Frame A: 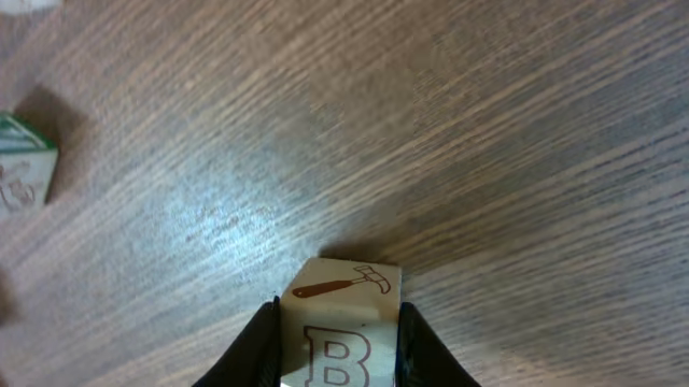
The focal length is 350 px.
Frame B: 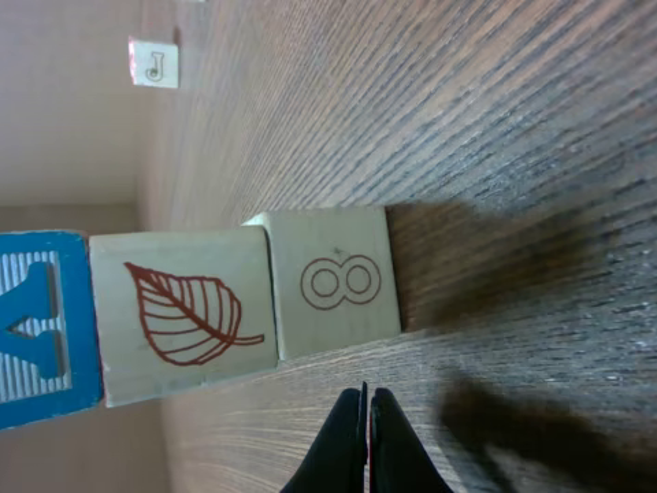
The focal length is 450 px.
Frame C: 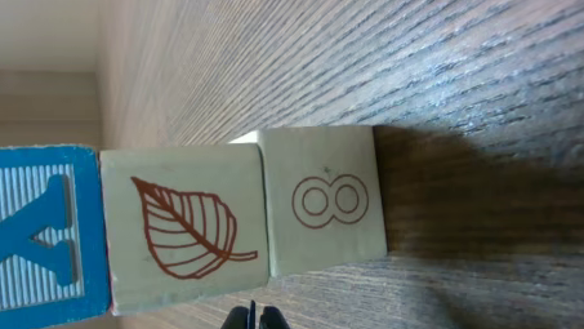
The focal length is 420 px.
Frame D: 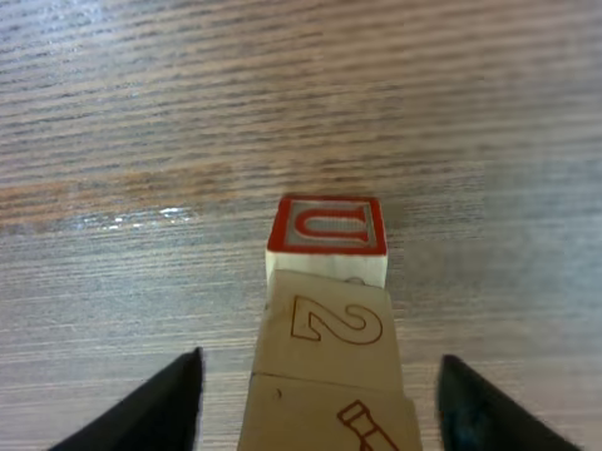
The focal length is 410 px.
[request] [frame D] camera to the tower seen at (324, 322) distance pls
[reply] Maybe 0.089 m.
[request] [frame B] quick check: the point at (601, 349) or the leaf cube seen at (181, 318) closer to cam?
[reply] The point at (601, 349) is in front.
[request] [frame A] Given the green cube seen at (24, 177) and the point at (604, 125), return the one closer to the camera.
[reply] The nearer one is the point at (604, 125).
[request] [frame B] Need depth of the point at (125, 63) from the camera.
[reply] Around 0.570 m.
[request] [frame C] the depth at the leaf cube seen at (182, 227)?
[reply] Depth: 0.077 m.
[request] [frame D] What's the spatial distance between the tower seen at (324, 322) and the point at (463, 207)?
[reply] Straight line: 0.060 m.
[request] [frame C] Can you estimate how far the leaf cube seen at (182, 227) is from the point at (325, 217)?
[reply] Around 0.031 m.
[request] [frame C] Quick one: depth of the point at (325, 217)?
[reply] 0.091 m from the camera.
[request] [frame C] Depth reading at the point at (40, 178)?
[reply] Depth: 0.066 m.
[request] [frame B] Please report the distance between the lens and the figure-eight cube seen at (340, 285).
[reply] That's 0.098 m.
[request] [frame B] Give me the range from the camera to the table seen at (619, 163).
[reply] Its depth is about 0.056 m.
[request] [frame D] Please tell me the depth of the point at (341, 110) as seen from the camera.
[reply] The depth is 0.108 m.
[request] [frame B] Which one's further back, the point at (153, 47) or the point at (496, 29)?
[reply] The point at (153, 47), by depth.
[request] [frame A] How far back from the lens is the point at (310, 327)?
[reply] I'd estimate 0.086 m.
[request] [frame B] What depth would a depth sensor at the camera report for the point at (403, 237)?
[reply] 0.102 m or so.
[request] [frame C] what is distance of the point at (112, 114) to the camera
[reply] I'd estimate 0.636 m.
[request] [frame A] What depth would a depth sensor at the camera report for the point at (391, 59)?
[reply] Looks like 0.100 m.
